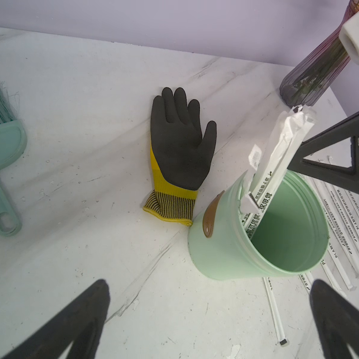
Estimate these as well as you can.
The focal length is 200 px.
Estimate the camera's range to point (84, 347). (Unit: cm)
8.7 cm
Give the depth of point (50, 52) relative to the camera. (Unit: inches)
14.7 in
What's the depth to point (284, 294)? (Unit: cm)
30.8 cm
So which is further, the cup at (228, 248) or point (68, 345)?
the cup at (228, 248)
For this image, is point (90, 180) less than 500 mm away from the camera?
yes
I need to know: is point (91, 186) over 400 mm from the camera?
no
